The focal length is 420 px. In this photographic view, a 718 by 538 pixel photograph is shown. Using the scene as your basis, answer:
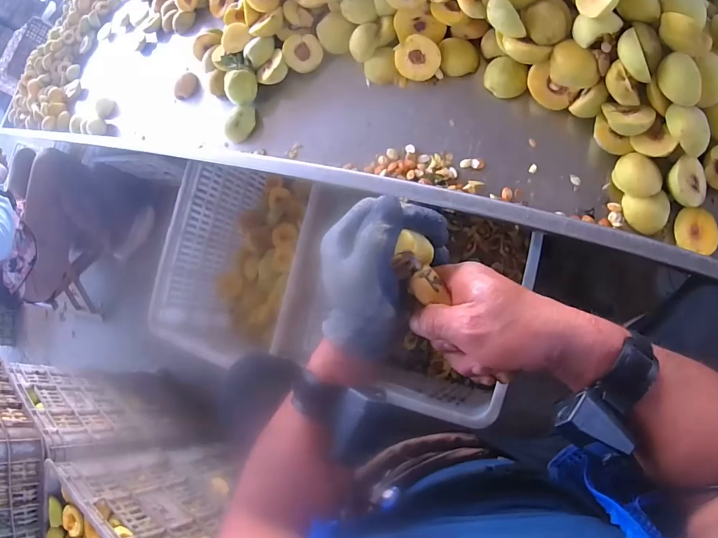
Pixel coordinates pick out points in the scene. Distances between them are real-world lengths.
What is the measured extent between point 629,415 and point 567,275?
20.32 inches

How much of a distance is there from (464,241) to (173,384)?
3.310 feet

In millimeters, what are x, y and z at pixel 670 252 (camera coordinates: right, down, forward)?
(312, -14, 336)

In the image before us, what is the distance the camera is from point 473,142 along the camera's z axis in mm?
497

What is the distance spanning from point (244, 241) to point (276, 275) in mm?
129

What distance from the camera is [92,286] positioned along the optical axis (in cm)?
148.9

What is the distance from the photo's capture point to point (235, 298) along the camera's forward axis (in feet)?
3.25

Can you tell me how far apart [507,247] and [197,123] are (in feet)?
2.18

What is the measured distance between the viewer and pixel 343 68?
1.940 ft

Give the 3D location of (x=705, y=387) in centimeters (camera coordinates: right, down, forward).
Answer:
(27.5, 9.7, 23.9)

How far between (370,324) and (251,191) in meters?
0.81

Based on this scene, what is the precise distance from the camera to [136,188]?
126.3 cm

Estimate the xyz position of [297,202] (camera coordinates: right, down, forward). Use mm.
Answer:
(-140, -152, 950)

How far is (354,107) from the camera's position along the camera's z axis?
568 millimetres

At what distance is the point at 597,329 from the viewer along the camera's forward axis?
269 millimetres

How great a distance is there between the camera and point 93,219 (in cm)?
125.5

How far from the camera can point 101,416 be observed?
0.81 m
